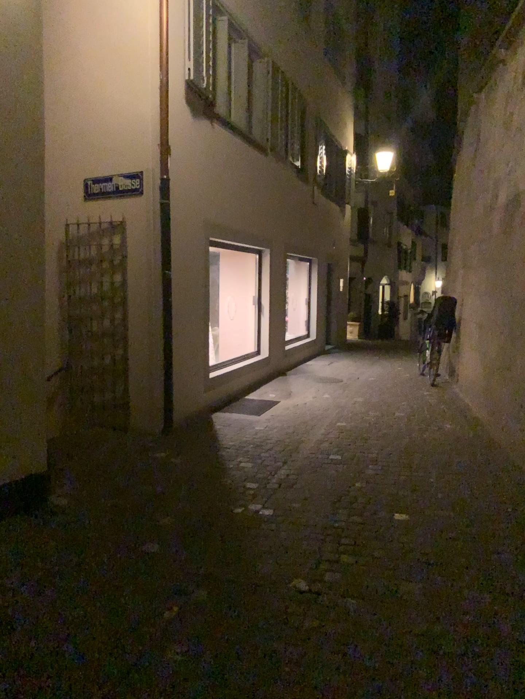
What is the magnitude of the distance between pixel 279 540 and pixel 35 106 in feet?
10.2

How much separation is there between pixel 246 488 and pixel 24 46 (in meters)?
3.30

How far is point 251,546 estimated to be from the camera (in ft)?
11.3

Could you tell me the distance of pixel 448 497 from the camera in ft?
13.4

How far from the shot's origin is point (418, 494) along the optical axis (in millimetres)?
4145

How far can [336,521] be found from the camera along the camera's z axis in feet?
12.3

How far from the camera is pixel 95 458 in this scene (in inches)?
184

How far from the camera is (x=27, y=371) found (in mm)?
3830

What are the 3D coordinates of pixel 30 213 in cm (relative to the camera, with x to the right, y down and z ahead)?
(-147, -82, 371)

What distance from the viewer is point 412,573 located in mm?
3088

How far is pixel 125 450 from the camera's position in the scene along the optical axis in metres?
4.88

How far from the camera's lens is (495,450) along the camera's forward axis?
16.4ft

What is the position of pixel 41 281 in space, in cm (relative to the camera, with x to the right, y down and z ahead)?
(-150, -41, 397)

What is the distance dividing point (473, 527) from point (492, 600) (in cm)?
83

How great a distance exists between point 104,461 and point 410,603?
2.70 metres

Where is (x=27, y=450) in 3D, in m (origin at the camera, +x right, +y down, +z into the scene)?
(-1.56, 0.73, 3.90)
